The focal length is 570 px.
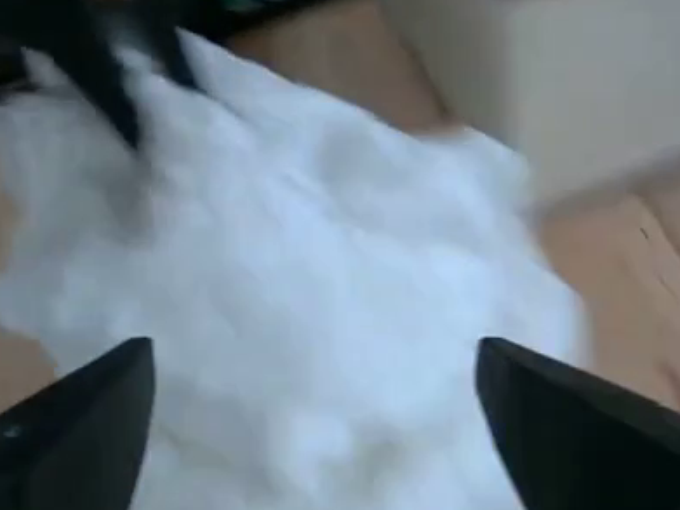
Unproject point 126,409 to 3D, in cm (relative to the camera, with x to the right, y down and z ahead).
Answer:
(-3.4, 2.4, 8.5)

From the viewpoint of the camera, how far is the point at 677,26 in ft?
0.904

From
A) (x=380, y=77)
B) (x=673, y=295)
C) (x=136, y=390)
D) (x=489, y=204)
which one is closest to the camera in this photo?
(x=136, y=390)

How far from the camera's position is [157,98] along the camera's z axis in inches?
6.52

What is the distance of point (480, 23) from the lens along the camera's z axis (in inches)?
11.27

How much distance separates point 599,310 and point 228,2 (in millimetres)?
416

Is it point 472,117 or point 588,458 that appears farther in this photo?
point 472,117

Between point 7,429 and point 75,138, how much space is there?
5.71 inches

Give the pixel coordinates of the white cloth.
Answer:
[298, 298]

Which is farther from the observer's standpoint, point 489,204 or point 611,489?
point 489,204

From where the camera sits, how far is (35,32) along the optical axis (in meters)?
0.150

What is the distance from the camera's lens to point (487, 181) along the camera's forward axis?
0.195 meters

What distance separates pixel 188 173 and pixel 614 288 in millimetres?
303

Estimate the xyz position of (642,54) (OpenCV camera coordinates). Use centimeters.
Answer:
(14.2, -9.5, 28.6)

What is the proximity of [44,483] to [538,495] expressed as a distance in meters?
0.072

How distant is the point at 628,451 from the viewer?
7.3cm

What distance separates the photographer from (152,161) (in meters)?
0.169

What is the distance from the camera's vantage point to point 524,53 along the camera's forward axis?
0.261 m
